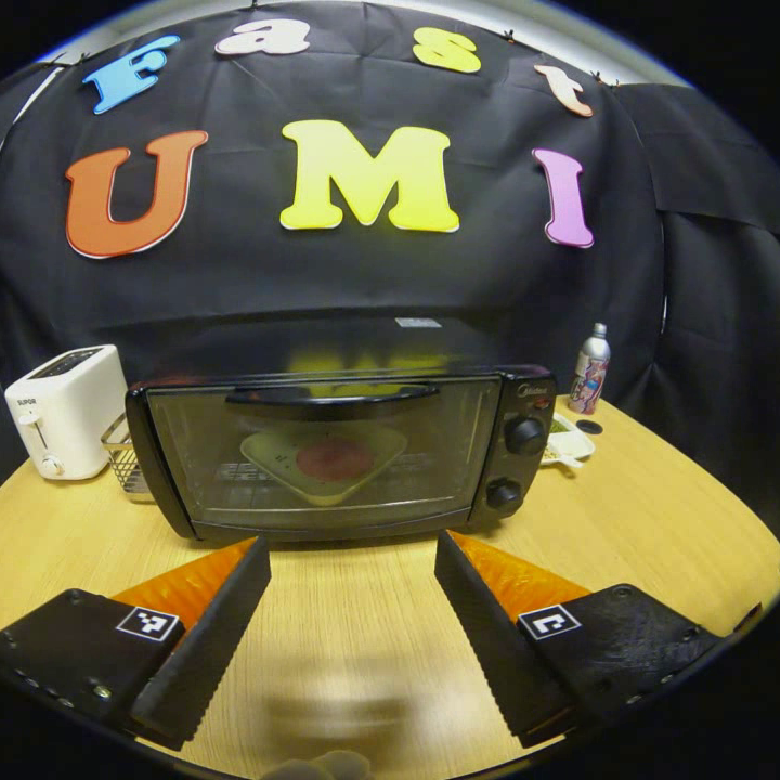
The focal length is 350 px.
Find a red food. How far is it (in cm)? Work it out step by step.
Pixel: (333, 462)
Endpoints: (297, 459), (374, 459)
Size in the image = 374 - 297 = 77 px
True size ≈ 5.6 cm
Depth = focal length * true size / size in the image = 350 * 5.6 / 77 = 25.5 cm
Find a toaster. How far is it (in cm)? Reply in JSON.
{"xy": [63, 399], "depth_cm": 30.1}
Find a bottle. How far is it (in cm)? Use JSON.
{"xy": [593, 361], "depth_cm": 48.4}
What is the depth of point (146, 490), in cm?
32.7
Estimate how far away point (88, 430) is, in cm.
34.9
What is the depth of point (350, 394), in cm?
20.8
